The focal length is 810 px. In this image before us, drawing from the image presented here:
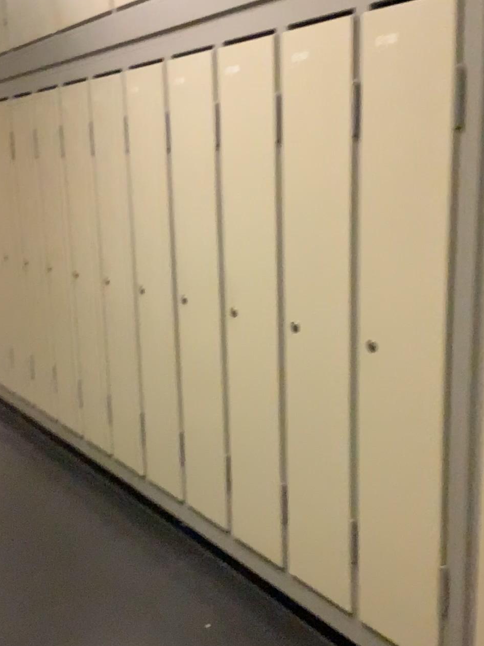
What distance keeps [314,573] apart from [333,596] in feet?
0.31

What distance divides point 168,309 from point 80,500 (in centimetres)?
107

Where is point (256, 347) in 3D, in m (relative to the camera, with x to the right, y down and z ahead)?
(0.04, 0.08, 2.49)

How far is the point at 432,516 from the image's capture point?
6.41 ft

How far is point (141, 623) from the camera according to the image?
100 inches

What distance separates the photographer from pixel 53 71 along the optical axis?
3579 millimetres

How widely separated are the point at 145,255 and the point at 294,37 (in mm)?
1140

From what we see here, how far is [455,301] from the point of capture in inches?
71.6

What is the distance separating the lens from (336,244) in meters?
2.13

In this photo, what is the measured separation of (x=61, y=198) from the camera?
12.1 feet

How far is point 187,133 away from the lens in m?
2.69

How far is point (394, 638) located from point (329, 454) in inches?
19.9

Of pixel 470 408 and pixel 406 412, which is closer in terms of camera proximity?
pixel 470 408

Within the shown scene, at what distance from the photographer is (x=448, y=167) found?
1792 mm

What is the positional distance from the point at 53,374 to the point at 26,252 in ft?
2.15

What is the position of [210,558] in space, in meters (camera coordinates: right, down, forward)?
(-0.12, 0.87, 2.97)

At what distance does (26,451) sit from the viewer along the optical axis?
4.15 m

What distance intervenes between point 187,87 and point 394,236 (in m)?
1.06

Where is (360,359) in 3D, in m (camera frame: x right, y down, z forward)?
(0.30, 0.09, 2.10)
